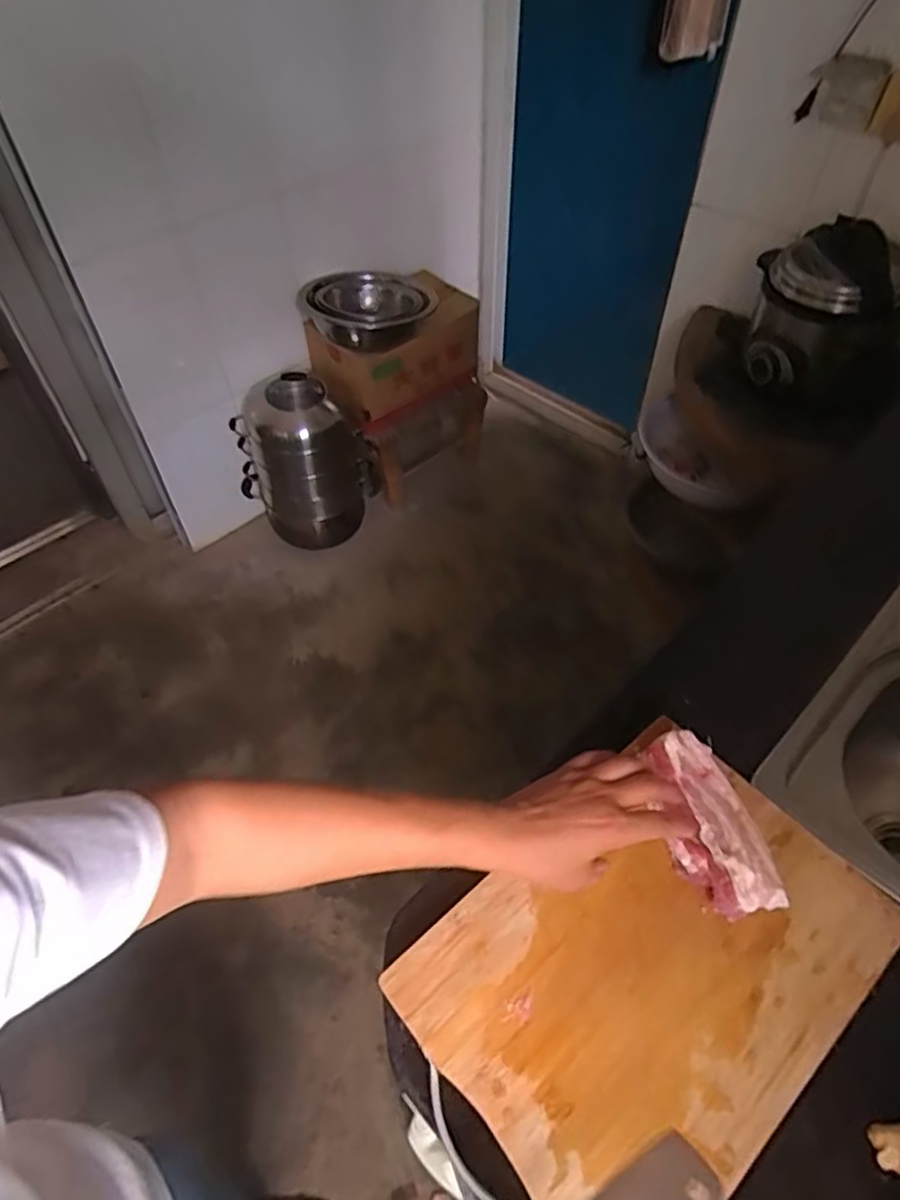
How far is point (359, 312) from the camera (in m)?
1.679
